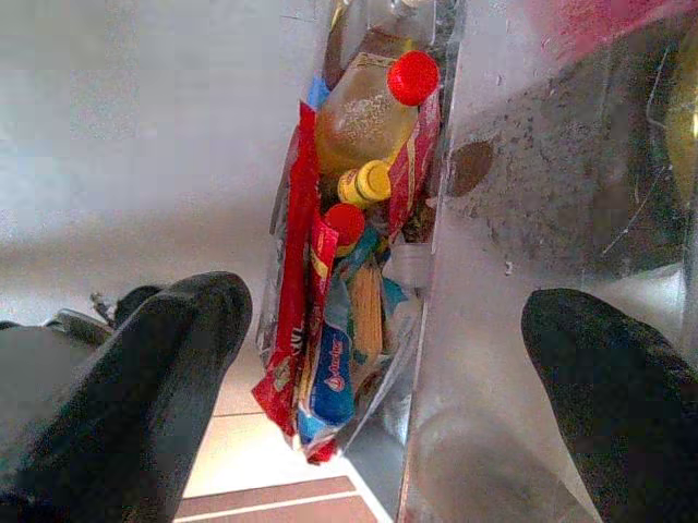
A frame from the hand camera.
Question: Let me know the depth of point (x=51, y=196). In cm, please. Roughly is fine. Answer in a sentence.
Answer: The camera is 57 centimetres from point (x=51, y=196).

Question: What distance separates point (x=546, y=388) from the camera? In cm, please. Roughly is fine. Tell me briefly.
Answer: Depth: 9 centimetres.

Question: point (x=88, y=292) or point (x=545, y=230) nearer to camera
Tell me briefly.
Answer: Point (x=545, y=230), by the look of it.

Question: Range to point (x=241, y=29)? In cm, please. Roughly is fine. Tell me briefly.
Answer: About 65 centimetres from the camera.

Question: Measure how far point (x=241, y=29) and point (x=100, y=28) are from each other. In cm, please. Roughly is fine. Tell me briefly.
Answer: Straight line: 18 centimetres.

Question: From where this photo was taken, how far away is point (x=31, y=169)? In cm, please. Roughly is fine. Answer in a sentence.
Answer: Its depth is about 56 centimetres.

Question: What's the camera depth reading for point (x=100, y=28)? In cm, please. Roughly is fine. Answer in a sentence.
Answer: Point (x=100, y=28) sits about 59 centimetres away.

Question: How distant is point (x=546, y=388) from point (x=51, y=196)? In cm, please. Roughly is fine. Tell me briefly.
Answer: Just about 65 centimetres.

